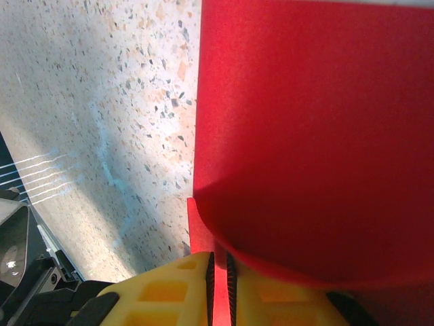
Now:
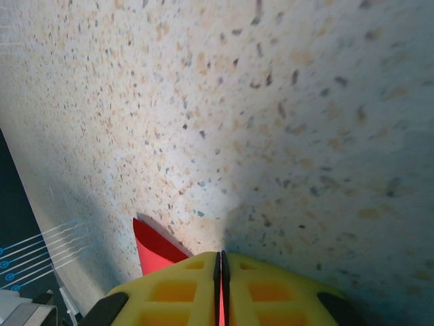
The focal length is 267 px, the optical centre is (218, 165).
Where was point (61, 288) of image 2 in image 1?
[39, 226]
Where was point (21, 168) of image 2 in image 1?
out of view
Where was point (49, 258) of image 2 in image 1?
[24, 192]
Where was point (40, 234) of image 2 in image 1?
[12, 164]
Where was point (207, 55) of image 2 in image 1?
out of view
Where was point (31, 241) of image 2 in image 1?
[2, 171]
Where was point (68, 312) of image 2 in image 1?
[47, 250]
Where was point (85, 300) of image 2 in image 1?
[68, 233]
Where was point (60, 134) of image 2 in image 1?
out of view
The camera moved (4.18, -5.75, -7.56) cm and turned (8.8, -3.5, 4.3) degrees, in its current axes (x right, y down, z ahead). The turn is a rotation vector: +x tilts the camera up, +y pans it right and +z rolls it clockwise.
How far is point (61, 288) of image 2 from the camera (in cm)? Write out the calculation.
In image 1: (39, 226)
Lens distortion: small
Without the rotation = (39, 226) rotated by (-8.8, 3.5, -4.3) degrees = (60, 281)
Disparity in y = 281 − 288 = -7 px, too small to triangulate
Depth by eye ≈ 69.9 cm
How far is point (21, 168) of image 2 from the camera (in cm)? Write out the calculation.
In image 1: out of view, so can't triangulate
Depth by eye ≈ 49.6 cm
